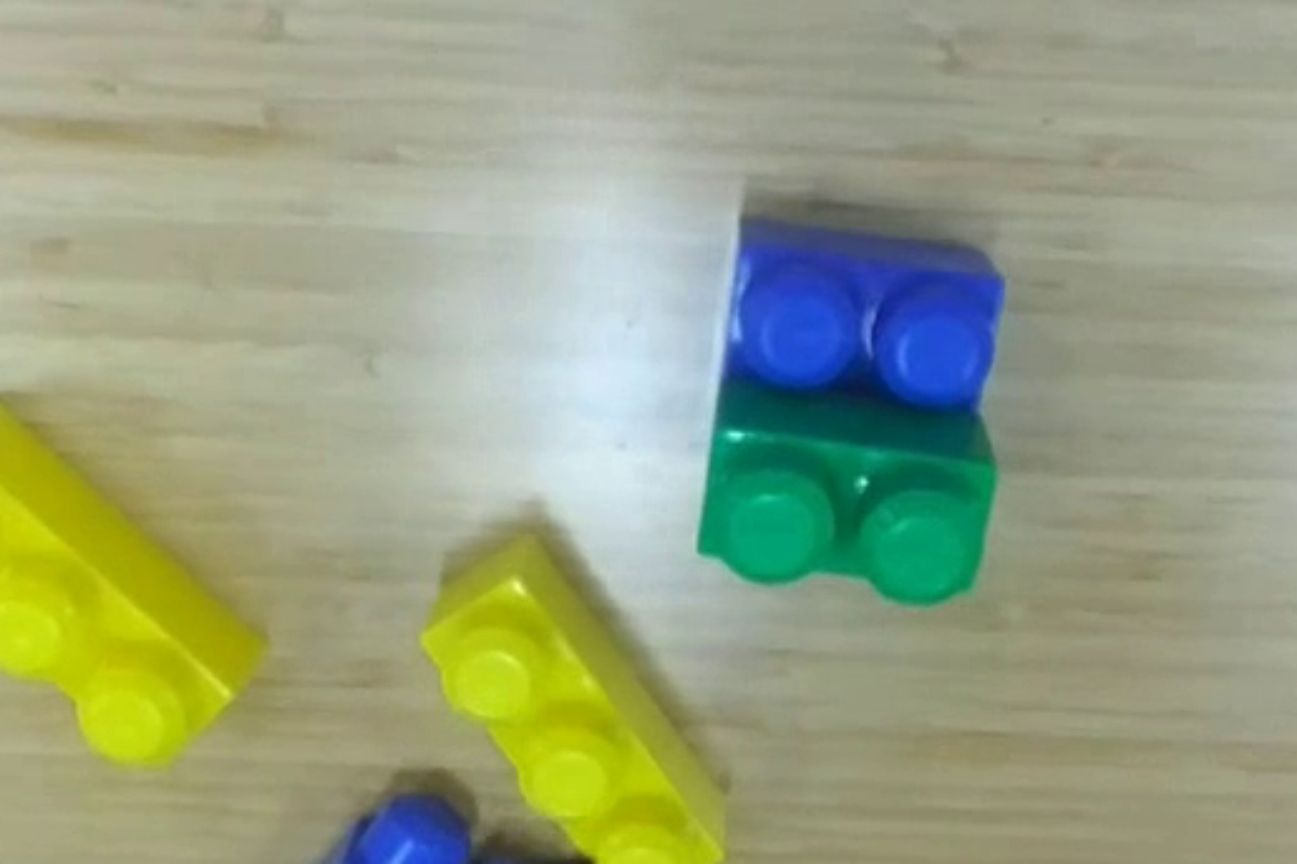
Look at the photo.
the green brick near [852, 477]_width - 1.6 in.
the green brick near [852, 477] span - 2.4 in.
viewer distance to the green brick near [852, 477] - 15.8 in.
